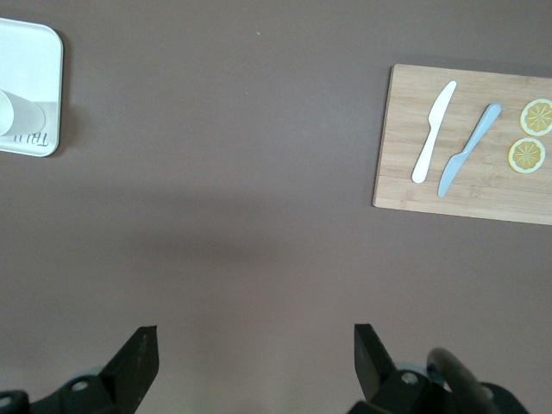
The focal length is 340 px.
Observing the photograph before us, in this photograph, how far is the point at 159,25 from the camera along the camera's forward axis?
558mm

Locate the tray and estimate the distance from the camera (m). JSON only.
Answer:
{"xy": [35, 77], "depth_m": 0.573}

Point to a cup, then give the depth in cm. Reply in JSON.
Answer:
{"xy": [13, 111], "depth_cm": 52.2}

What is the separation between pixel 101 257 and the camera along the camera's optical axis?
2.049 ft

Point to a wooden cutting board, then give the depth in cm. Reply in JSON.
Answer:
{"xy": [466, 173], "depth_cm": 56.3}

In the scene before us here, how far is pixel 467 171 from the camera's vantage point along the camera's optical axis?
562mm

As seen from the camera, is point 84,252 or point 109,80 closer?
point 109,80

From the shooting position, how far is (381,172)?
0.569 metres

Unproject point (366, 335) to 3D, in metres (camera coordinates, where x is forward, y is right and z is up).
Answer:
(0.134, 0.035, -0.051)

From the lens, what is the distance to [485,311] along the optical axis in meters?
0.613

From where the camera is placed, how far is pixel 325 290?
61.8 cm

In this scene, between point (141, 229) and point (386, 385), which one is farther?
point (141, 229)

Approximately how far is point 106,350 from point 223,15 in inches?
25.94

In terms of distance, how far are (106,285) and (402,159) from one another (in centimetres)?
58.8

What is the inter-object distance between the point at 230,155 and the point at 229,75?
135 mm

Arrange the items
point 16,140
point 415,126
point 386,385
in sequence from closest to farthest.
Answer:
point 386,385 < point 415,126 < point 16,140

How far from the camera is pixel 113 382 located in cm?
11.2

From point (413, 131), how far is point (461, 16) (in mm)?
198

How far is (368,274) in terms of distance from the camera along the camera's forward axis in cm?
61.1

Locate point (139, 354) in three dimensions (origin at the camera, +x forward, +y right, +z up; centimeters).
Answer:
(12.8, -5.4, -5.7)
